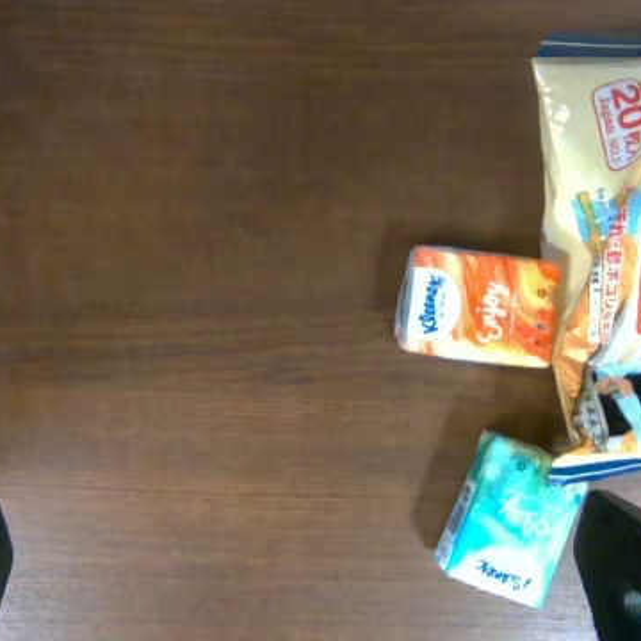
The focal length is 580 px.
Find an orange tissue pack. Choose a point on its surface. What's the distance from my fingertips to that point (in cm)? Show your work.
Where the fingertips would meet: pixel (290, 526), depth: about 9.5 cm
Orange tissue pack: pixel (476, 296), depth: about 29.0 cm
Forward = object depth - fingertip depth = 29.0 - 9.5 = 19.5 cm
Right of the fingertips: about 9.1 cm
Down from the fingertips: about -4.6 cm
Straight-line distance = sqrt(forward^2 + right^2 + down^2) = sqrt(19.5^2 + 9.1^2 + (-4.6)^2) = 22.0 cm
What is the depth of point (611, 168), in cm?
26.7
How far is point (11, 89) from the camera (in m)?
0.321
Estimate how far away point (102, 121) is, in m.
0.320
